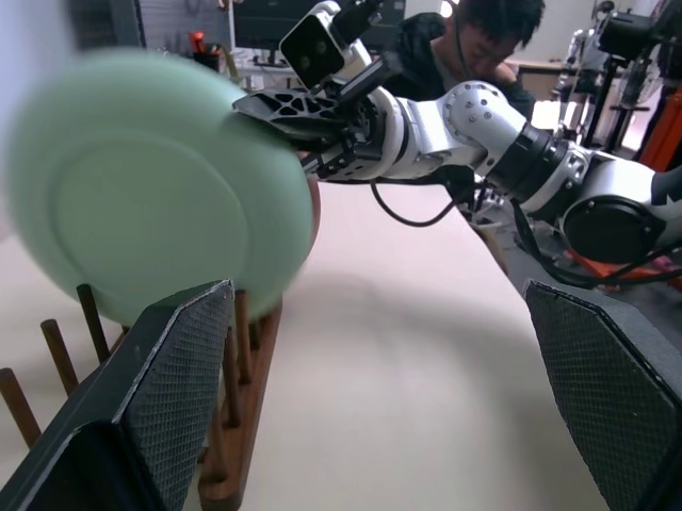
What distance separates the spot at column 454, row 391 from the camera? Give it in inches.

13 in, roughly.

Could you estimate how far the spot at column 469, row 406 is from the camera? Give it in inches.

13 in from the camera.

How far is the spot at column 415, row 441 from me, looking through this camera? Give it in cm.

About 29 cm from the camera.

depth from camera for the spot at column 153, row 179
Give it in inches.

Roughly 9 in.

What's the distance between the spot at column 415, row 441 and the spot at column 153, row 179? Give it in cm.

About 24 cm.

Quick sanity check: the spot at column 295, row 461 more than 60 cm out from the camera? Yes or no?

No

